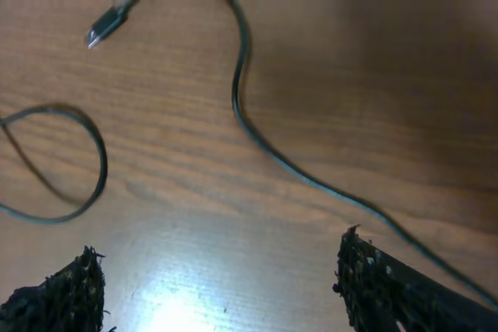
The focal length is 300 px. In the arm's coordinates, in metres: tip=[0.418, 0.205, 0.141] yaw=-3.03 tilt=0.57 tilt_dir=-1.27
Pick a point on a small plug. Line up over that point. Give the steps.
Small plug: pixel (112, 18)
Spot straight below the gripper: (233, 232)
Error right in the image ≈ -0.104 m
Error up in the image ≈ 0.184 m
Image right, in the arm's axes = (cos(yaw), sin(yaw)) = (cos(-3.03), sin(-3.03)) = (-0.994, -0.111)
Image up, in the arm's axes = (-sin(yaw), cos(yaw)) = (0.111, -0.994)
Move = error right × image right + error up × image up = -0.104 × (-0.994, -0.111) + 0.184 × (0.111, -0.994) = (0.124, -0.171) m
New position = tip + move = (0.418, 0.205) + (0.124, -0.171) = (0.542, 0.034) m
Distance to move = √(0.124² + (-0.171)²) = 0.211 m
Lined up before moving (within 0.02 m)? 0.211 ≥ 0.02, so no
